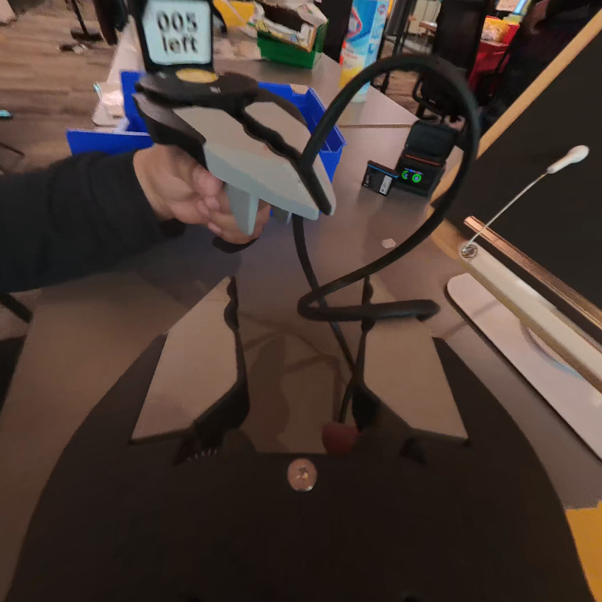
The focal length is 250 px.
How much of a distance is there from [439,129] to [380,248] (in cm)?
24.6

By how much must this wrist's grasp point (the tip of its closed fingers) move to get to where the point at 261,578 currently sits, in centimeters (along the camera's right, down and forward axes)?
(-0.6, 5.6, -11.4)

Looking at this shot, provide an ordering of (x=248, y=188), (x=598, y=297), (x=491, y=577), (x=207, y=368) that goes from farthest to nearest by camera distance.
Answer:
(x=598, y=297), (x=248, y=188), (x=207, y=368), (x=491, y=577)

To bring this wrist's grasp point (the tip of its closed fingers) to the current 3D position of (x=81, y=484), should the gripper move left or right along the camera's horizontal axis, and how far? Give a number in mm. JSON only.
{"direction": "left", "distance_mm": 44}

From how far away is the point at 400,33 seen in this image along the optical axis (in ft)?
4.785

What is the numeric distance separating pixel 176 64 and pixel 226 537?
0.807 ft

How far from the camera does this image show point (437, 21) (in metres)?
1.861

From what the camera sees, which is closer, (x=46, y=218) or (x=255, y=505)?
(x=255, y=505)

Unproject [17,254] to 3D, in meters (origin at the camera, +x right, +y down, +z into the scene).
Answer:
(-0.251, -0.042, 0.224)

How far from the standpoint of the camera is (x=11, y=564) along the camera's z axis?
14.0 centimetres

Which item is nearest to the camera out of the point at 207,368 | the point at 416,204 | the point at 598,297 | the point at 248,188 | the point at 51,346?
the point at 207,368

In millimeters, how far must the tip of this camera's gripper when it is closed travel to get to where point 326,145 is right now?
273

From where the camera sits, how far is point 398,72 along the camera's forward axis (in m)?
4.521

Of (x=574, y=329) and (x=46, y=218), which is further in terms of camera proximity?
(x=46, y=218)

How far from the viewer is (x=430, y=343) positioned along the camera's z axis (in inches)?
3.43

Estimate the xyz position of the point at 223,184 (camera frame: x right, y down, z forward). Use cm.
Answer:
(-5.1, -7.7, 16.8)

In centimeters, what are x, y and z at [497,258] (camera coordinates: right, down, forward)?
(16.1, -3.5, 20.7)

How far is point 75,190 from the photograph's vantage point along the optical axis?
22.3cm

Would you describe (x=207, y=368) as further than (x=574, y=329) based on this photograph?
No

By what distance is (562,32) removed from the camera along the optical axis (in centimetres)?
96.5

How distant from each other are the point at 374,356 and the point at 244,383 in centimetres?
4.2

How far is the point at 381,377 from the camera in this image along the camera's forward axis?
75mm

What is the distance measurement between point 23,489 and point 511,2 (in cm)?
534.9

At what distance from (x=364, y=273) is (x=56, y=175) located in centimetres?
27.9

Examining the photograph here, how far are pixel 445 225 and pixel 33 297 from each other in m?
1.450

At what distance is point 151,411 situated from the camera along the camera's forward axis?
0.065 m

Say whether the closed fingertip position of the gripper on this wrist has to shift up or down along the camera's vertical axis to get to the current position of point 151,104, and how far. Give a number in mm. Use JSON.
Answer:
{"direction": "up", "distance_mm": 94}
